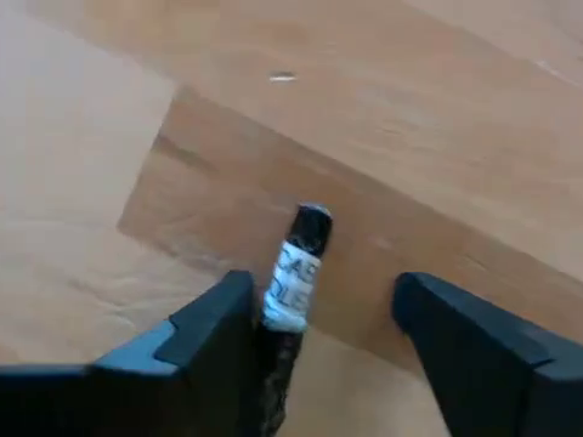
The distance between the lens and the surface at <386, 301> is 0.10 m.
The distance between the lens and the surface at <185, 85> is 0.10 m.
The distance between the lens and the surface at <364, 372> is 0.11 m.
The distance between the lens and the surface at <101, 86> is 0.10 m.
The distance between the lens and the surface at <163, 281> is 0.11 m.
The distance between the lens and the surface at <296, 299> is 0.10 m.
